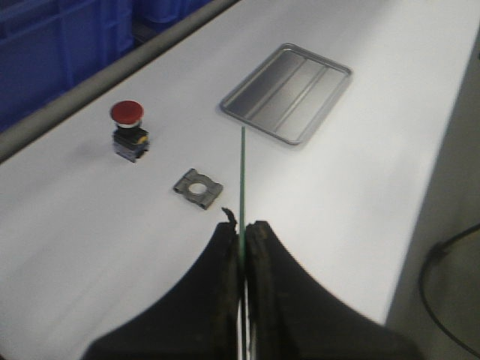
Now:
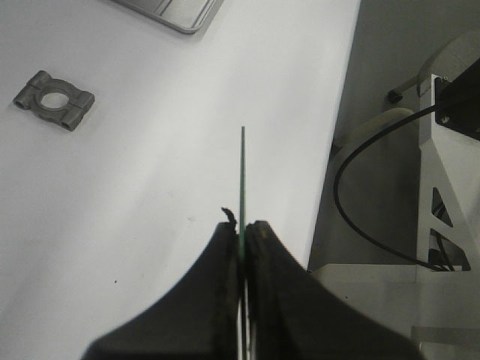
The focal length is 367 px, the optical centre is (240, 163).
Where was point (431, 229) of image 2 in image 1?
out of view
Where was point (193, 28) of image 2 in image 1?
[298, 140]
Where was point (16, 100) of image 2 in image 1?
[175, 187]
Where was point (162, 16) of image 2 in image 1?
[276, 132]
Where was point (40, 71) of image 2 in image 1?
[192, 169]
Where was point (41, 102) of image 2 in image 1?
[189, 189]
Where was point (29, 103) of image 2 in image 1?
[182, 189]
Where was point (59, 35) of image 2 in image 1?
[205, 144]
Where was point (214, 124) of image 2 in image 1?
[308, 214]
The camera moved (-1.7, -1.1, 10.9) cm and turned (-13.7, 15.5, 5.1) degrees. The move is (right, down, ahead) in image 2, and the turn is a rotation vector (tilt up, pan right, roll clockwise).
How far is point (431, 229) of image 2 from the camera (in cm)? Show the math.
In image 1: out of view, so can't triangulate
Depth by eye ≈ 46.6 cm
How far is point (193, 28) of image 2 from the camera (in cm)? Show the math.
In image 1: (298, 140)
Lens distortion: small
Corrected for the turn = (298, 140) rotated by (13.7, -15.5, -5.1) degrees = (192, 48)
Disparity in y = 48 − 28 = 20 px
Pixels from centre = 48 − 163 = -115 px
Depth = (focal length × move down − pixels from centre × move ahead) ÷ disparity = (367 × (-1.1) − (-115) × 10.9) ÷ 20 = (-403.7 − (-1253.5)) ÷ 20 = 849.8 ÷ 20 = 42.5 cm
